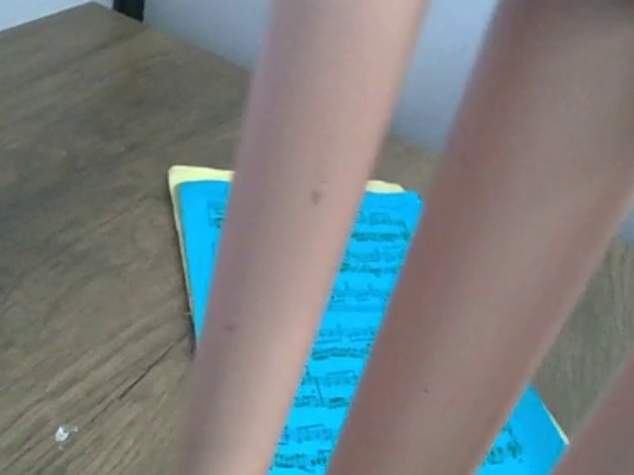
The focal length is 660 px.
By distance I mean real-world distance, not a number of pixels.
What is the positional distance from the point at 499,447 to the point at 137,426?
0.211 meters

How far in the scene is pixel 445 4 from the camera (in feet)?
2.142

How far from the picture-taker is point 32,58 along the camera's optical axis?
25.15 inches

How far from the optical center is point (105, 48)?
690mm

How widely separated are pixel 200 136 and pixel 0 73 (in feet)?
0.668

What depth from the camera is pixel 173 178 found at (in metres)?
0.531

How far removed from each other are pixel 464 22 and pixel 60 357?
1.594ft

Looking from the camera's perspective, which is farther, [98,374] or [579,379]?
[579,379]

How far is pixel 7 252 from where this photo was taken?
1.399ft

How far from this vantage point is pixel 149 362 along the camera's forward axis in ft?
1.270

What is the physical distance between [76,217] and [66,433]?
7.33 inches

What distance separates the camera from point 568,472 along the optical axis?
0.215 feet

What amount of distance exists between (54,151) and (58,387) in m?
0.243

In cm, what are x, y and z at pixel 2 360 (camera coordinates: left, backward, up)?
(18.1, -36.0, -7.1)

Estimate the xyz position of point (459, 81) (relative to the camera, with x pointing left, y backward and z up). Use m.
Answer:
(-0.137, -0.679, 0.152)

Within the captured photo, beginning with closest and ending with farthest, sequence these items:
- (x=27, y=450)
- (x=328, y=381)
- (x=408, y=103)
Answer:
(x=27, y=450), (x=328, y=381), (x=408, y=103)

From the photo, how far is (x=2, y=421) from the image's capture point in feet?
1.084

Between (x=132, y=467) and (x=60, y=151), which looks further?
(x=60, y=151)

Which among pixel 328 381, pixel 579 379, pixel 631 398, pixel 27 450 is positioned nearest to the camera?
pixel 631 398

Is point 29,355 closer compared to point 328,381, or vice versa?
point 29,355

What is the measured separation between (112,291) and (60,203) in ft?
0.328

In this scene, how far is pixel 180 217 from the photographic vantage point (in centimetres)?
49.2

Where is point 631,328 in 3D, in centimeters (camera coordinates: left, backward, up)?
(-23.7, -53.0, -7.0)
